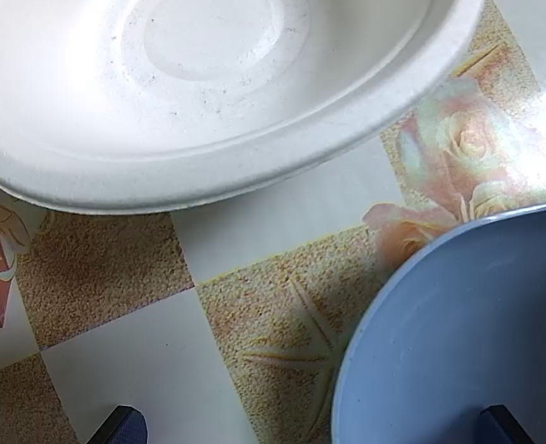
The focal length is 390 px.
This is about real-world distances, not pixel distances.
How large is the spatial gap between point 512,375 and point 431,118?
8.6 centimetres

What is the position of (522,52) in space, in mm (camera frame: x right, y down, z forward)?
(88, -68, 113)

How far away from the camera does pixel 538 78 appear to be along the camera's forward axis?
112 millimetres

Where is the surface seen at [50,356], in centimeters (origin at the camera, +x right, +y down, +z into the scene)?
(-8.0, 4.3, 11.6)

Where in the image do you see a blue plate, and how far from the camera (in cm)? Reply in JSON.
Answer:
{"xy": [527, 393], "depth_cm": 9.6}

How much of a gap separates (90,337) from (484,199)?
0.446ft

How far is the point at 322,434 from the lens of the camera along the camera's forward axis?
0.107m

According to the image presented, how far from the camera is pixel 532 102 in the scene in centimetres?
11.2

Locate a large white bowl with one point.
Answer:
[205,32]

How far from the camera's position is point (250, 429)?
10.9cm

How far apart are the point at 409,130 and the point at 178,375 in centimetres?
10.5

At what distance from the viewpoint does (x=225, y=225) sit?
0.377ft

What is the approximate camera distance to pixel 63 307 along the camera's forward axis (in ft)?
0.384

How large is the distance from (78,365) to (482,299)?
132mm

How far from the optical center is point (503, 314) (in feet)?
0.325

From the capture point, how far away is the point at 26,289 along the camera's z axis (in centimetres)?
11.9
